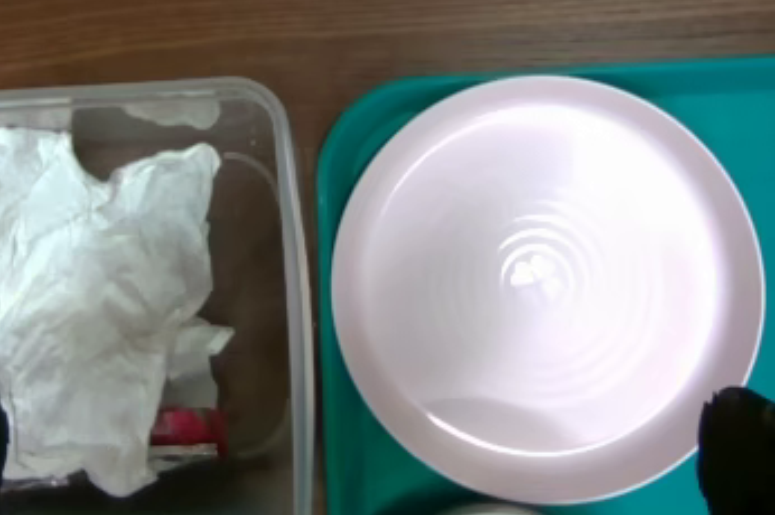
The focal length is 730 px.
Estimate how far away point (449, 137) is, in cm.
33.5
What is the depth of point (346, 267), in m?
0.336
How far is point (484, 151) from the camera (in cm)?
33.8
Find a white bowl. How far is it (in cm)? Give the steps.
Location: (549, 258)
Endpoints: (418, 458), (672, 119)
Span in the image = sqrt((672 - 418)^2 + (458 - 119)^2) = 424 px
Actual span: about 18.9 cm
Depth = focal length * actual span / span in the image = 730 * 18.9 / 424 = 32.5 cm
